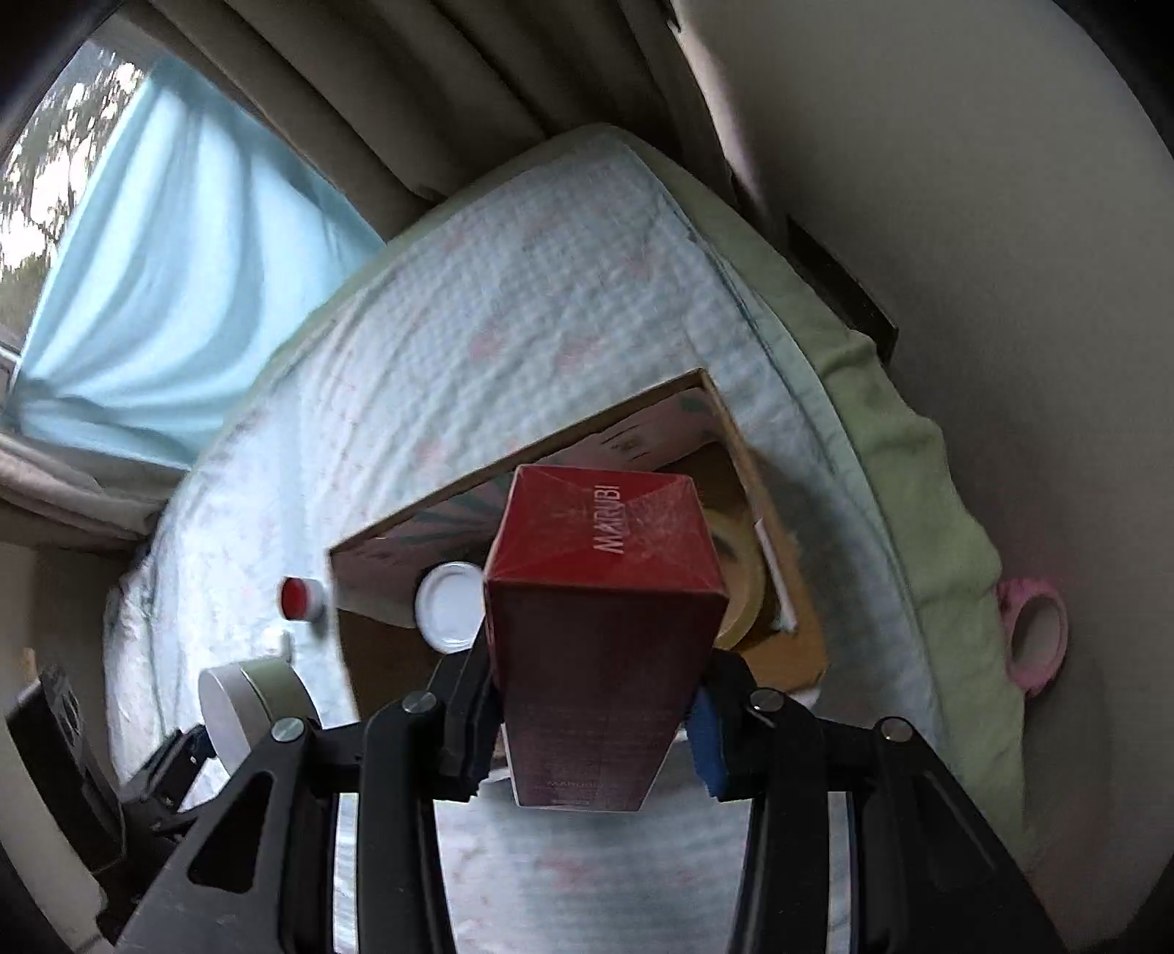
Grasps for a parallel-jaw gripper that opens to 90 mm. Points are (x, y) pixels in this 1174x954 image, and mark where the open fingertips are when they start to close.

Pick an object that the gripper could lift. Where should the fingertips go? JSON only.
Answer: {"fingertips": [[305, 629], [306, 571]]}

